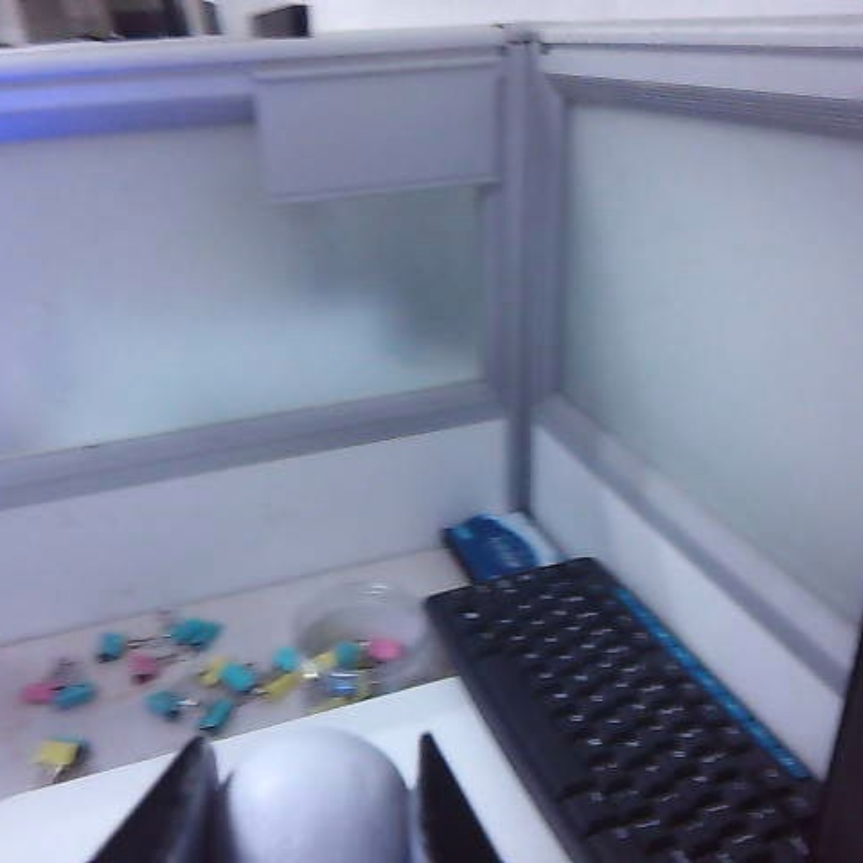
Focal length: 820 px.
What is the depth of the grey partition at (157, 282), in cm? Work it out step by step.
True size ≈ 43.8 cm
Edges: (149, 44), (170, 603)
Size in the image = sqrt((170 - 149)^2 + (603 - 44)^2) = 559 px
Depth = focal length * true size / size in the image = 820 * 43.8 / 559 = 64.3 cm
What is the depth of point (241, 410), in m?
0.68
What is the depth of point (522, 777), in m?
0.46
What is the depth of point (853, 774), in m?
0.29
